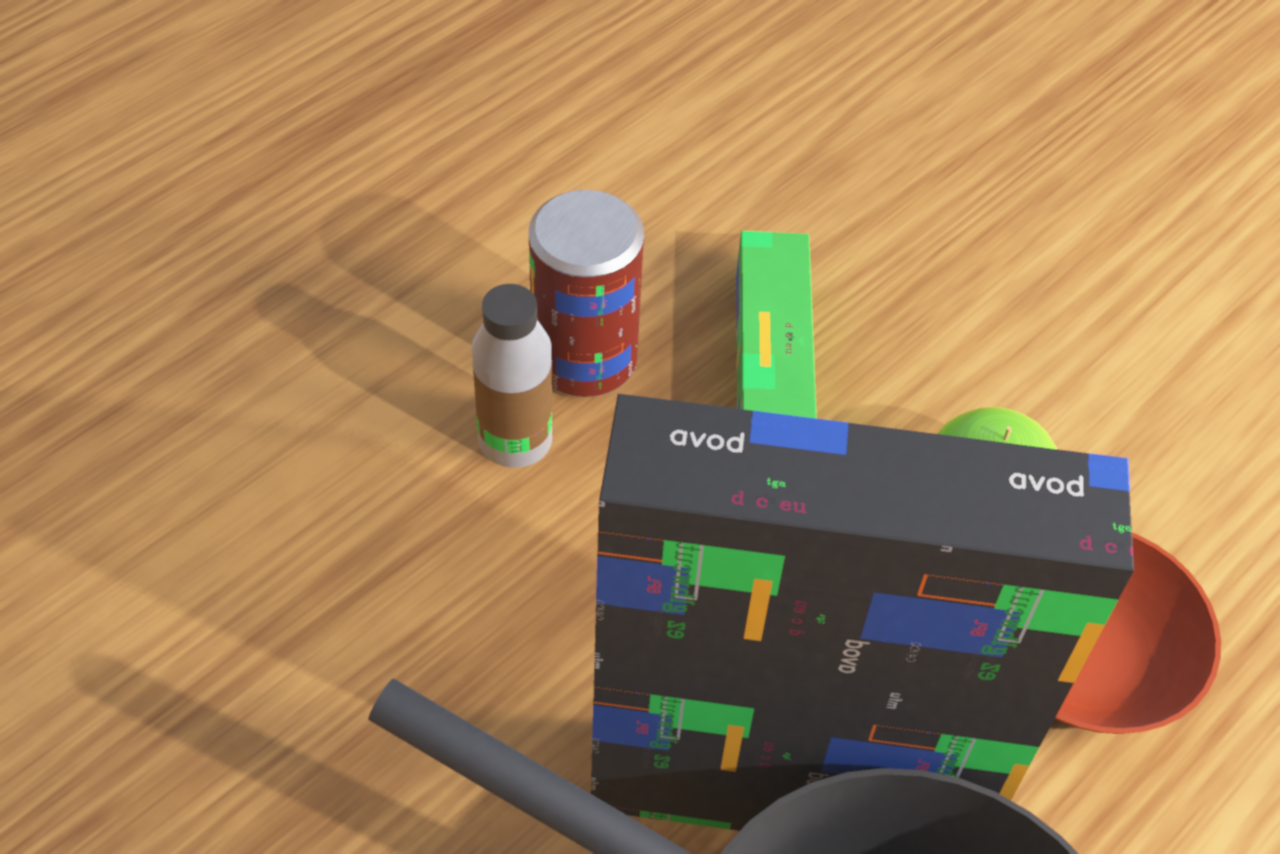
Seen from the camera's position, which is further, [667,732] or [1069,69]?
[1069,69]

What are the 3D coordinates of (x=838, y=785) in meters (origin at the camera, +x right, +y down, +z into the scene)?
(0.091, 0.165, 0.767)

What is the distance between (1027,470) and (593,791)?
0.318 m

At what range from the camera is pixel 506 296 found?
913 mm

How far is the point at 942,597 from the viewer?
65.6 centimetres

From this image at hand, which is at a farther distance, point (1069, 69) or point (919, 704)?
point (1069, 69)

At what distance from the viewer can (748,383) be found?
3.252ft

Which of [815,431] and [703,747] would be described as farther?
[703,747]

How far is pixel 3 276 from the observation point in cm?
107.1

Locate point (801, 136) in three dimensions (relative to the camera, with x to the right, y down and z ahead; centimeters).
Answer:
(11.3, -20.4, 117.1)

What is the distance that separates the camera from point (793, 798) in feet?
2.486

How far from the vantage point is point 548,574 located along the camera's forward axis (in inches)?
37.61

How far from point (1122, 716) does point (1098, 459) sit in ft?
0.988

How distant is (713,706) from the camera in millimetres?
758

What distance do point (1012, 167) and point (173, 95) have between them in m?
0.590

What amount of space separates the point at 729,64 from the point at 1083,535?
2.177 feet

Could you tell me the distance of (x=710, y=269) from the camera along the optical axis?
1095mm
